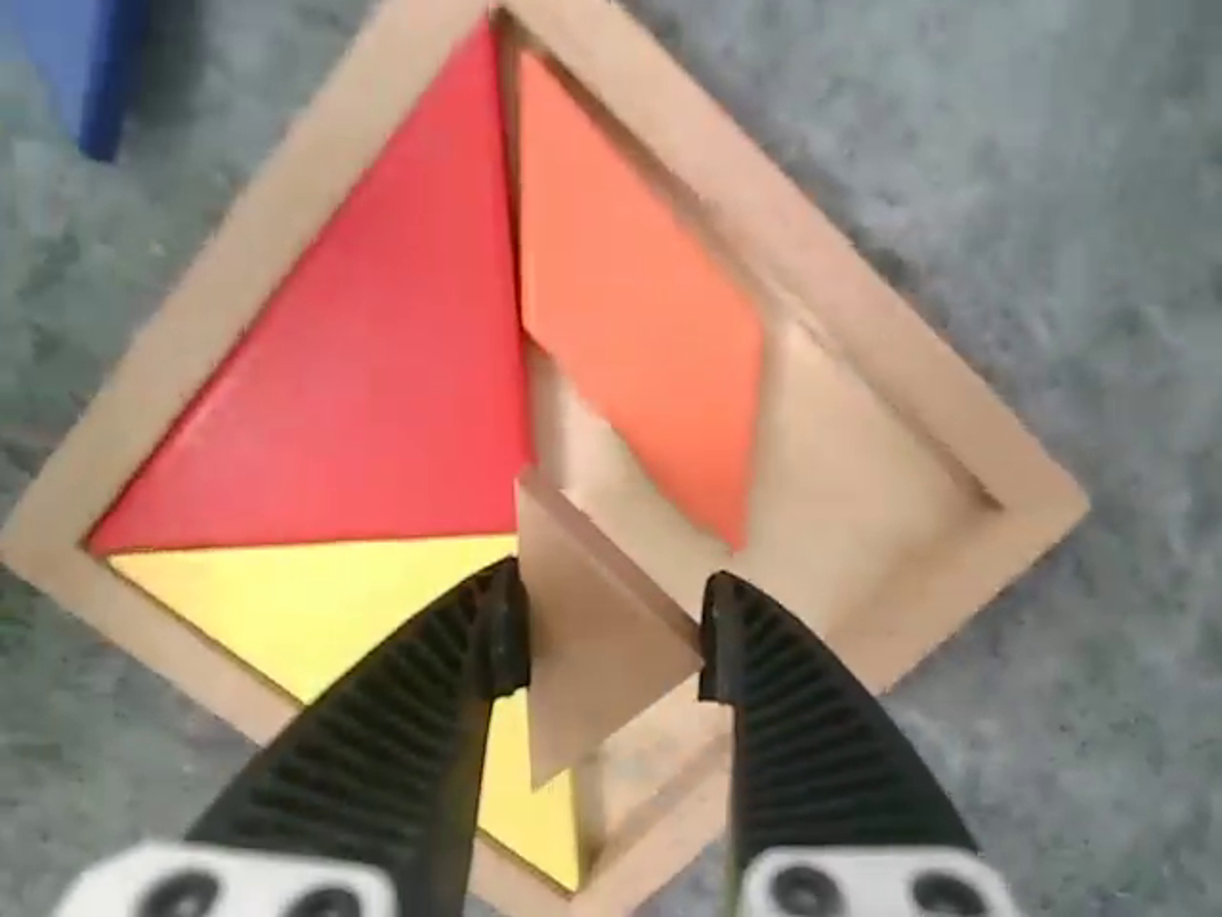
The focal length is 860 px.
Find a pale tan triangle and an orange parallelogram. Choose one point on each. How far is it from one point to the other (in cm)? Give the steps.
Pale tan triangle: pixel (573, 669), depth ≈ 11.9 cm
Orange parallelogram: pixel (640, 316), depth ≈ 13.5 cm
Gap across the image ≈ 5.2 cm
Depth gap = 13.5 - 11.9 = 1.6 cm
Distance = sqrt(gap across the image^2 + depth gap^2) = sqrt(5.2^2 + 1.6^2) = 5.4 cm
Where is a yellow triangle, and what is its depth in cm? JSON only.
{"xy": [323, 600], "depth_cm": 14.6}
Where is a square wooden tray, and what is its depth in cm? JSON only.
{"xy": [1035, 509], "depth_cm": 14.0}
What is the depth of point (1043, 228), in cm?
13.4
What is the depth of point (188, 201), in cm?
13.2
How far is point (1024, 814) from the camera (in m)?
0.167
